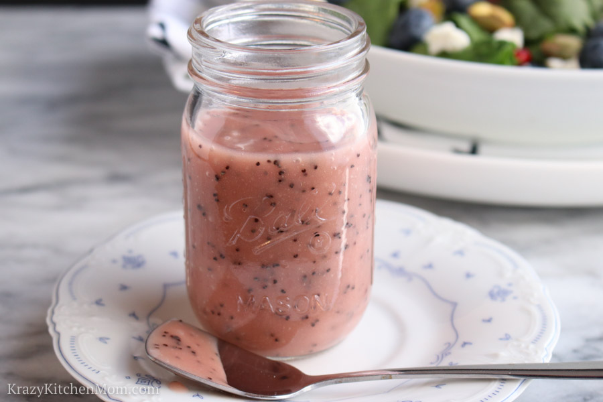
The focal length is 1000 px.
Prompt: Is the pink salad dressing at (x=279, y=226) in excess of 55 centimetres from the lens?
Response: No

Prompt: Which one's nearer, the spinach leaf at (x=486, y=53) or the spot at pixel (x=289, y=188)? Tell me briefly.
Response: Going with the spot at pixel (x=289, y=188).

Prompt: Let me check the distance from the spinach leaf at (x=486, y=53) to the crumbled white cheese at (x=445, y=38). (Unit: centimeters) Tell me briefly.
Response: They're about 2.2 centimetres apart.

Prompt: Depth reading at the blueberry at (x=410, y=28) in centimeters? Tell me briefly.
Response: Maybe 45.9 centimetres.

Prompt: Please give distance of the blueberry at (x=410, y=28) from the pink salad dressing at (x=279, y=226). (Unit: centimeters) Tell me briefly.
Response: ~17.8 centimetres

